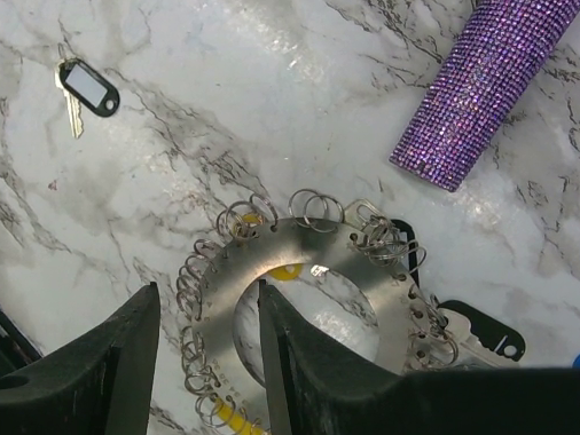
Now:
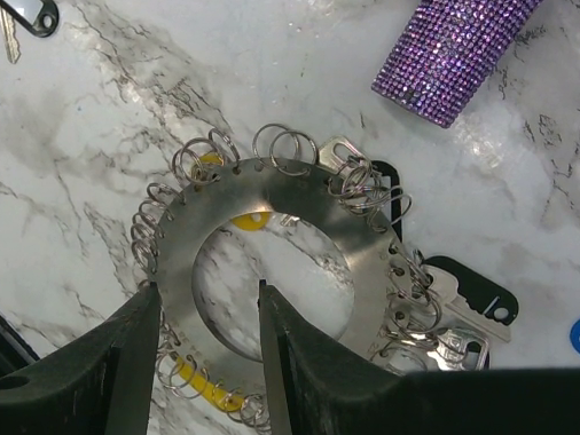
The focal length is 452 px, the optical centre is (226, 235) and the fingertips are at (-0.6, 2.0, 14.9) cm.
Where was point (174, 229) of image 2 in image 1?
[217, 280]
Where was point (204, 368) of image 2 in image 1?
[242, 408]
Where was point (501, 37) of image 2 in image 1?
[492, 122]
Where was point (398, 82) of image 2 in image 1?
[412, 157]
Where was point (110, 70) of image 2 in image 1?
[162, 144]
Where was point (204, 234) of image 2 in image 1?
[244, 284]
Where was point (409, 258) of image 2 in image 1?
[427, 301]
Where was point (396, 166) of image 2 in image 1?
[411, 223]
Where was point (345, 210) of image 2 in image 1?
[369, 261]
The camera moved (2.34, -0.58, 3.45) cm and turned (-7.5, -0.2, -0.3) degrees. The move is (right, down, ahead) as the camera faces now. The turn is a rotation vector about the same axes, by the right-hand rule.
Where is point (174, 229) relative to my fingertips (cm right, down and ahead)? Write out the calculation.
Match in image 1: (217, 280)
Lens distortion: small
Corrected for the turn = (217, 280) rotated by (7.5, 0.2, 0.3) degrees = (219, 221)
Parallax in x = 219 - 174 = 45 px
Pixels from centre = 219 - 226 = -7 px
Depth = (focal length * move right - pixels from centre * move ahead) / parallax = (452 * 2.34 - (-7) * 3.45) / 45 = (1057.68 - (-24.15)) / 45 = 1081.83 / 45 = 24.0 cm
Right of the camera = (x - centre x) * depth / focal length = (174 - 226) * 24.0 / 452 = -2.8 cm
Down from the camera = (y - centre y) * depth / focal length = (229 - 235) * 24.0 / 452 = -0.3 cm
From the fingertips = (right, down, depth) - fingertips = (-2.8, -0.3, 24.0) - (-0.6, 2.0, 14.9) = (-2.2, -2.3, 9.1) cm
Between the fingers? no
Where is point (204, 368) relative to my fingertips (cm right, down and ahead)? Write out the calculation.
Match in image 1: (242, 408)
Lens distortion: small
Corrected for the turn = (242, 408) rotated by (7.5, 0.2, 0.3) degrees = (242, 343)
Parallax in x = 242 - 204 = 38 px
Pixels from centre = 242 - 226 = 16 px
Depth = (focal length * move right - pixels from centre * move ahead) / parallax = (452 * 2.34 - 16 * 3.45) / 38 = (1057.68 - 55.2) / 38 = 1002.48 / 38 = 26.4 cm
Right of the camera = (x - centre x) * depth / focal length = (204 - 226) * 26.4 / 452 = -1.3 cm
Down from the camera = (y - centre y) * depth / focal length = (368 - 235) * 26.4 / 452 = 7.8 cm
From the fingertips = (right, down, depth) - fingertips = (-1.3, 7.8, 26.4) - (-0.6, 2.0, 14.9) = (-0.7, 5.8, 11.5) cm
Between the fingers? no
